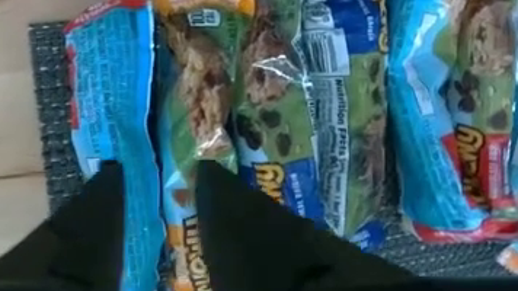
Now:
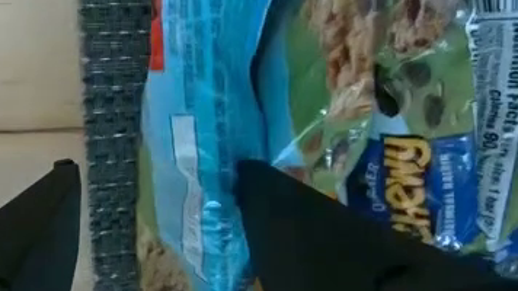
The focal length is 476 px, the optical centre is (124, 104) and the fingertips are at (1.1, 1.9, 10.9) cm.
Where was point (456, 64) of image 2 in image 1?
[297, 111]
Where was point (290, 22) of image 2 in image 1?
[171, 91]
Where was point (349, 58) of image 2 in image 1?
[205, 116]
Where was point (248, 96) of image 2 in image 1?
[143, 142]
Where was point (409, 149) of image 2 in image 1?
[269, 171]
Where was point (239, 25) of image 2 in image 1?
[127, 96]
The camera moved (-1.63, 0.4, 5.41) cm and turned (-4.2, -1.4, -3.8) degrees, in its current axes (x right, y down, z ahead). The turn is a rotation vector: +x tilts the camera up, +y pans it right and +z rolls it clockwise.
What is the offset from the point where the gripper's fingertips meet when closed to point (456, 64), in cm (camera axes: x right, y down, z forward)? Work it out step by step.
Match in image 1: (297, 111)
Lens distortion: small
With the camera's turn undone = (297, 111) rotated by (4.2, 1.4, 3.8) degrees = (311, 88)
Shift in x = 311 - 456 = -145 px
Pixels from centre = 311 - 124 = 187 px
Depth = (focal length * move right - pixels from centre * move ahead) / shift = (476 * (-1.63) - 187 * 5.41) / (-145) = (-775.88 - 1011.67) / (-145) = -1787.55 / (-145) = 12.3 cm
Right of the camera = (x - centre x) * depth / focal length = (456 - 124) * 12.3 / 476 = 8.6 cm
Down from the camera = (y - centre y) * depth / focal length = (64 - 104) * 12.3 / 476 = -1.0 cm
From the fingertips = (right, down, depth) - fingertips = (8.6, -1.0, 12.3) - (1.1, 1.9, 10.9) = (7.5, -2.9, 1.4) cm
Would the fingertips close on that exact spot? no
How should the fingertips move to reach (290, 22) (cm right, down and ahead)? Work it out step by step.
Match in image 1: (171, 91)
Lens distortion: small
With the camera's turn undone = (171, 91) rotated by (4.2, 1.4, 3.8) degrees = (185, 59)
Shift in x = 185 - 290 = -105 px
Pixels from centre = 185 - 124 = 61 px
Depth = (focal length * move right - pixels from centre * move ahead) / shift = (476 * (-1.63) - 61 * 5.41) / (-105) = (-775.88 - 330.01) / (-105) = -1105.89 / (-105) = 10.5 cm
Right of the camera = (x - centre x) * depth / focal length = (290 - 124) * 10.5 / 476 = 3.7 cm
Down from the camera = (y - centre y) * depth / focal length = (22 - 104) * 10.5 / 476 = -1.8 cm
From the fingertips = (right, down, depth) - fingertips = (3.7, -1.8, 10.5) - (1.1, 1.9, 10.9) = (2.6, -3.7, -0.4) cm
Would the fingertips close on that exact spot? no
